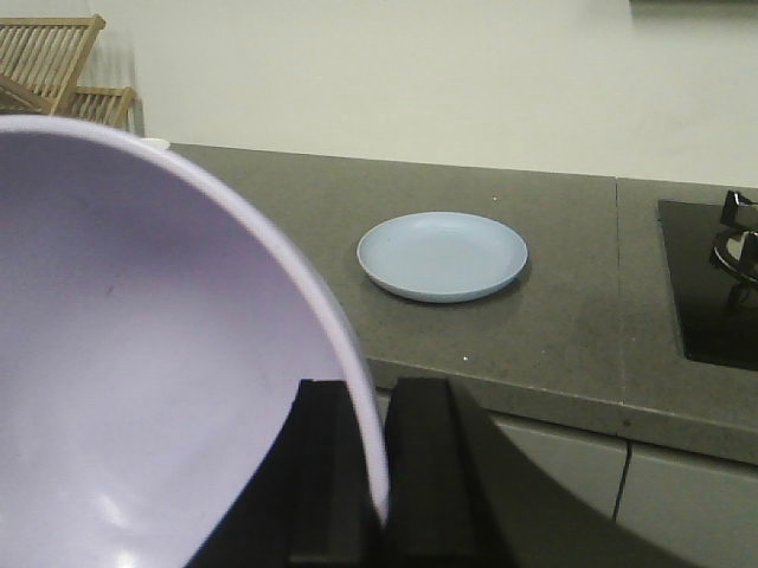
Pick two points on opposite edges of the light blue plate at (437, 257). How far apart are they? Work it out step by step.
Real span ~ 21.6 cm
Edge pixels: (358, 257), (526, 257)
Span in the image = 526 - 358 = 168 px
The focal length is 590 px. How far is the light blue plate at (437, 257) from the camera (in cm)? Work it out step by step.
Depth = focal length * real span / span in the image = 590 * 21.6 / 168 = 75.9 cm
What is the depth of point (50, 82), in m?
1.196
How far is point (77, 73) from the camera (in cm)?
108.8
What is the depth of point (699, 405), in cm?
54.4
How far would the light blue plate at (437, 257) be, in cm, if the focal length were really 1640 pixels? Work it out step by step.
Depth = focal length * real span / span in the image = 1640 * 21.6 / 168 = 210.9 cm
